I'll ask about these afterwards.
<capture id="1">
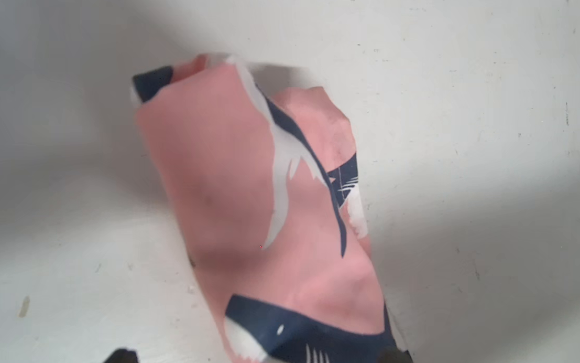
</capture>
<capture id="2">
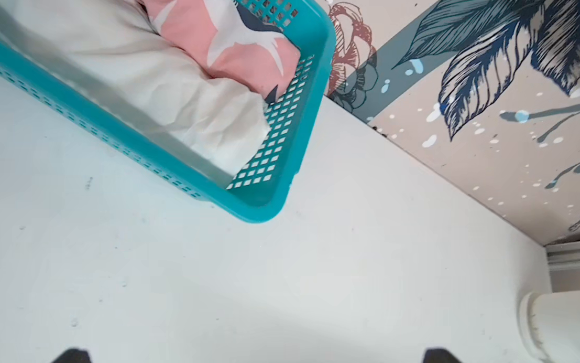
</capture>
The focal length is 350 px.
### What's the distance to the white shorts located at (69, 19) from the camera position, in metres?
0.274

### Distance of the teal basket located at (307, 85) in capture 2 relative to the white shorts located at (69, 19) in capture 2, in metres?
0.223

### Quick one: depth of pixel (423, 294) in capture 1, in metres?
0.257

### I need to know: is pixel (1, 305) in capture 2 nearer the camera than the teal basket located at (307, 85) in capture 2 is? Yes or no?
yes

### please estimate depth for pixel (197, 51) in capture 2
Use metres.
0.347

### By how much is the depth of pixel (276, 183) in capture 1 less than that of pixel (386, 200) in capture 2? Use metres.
0.413

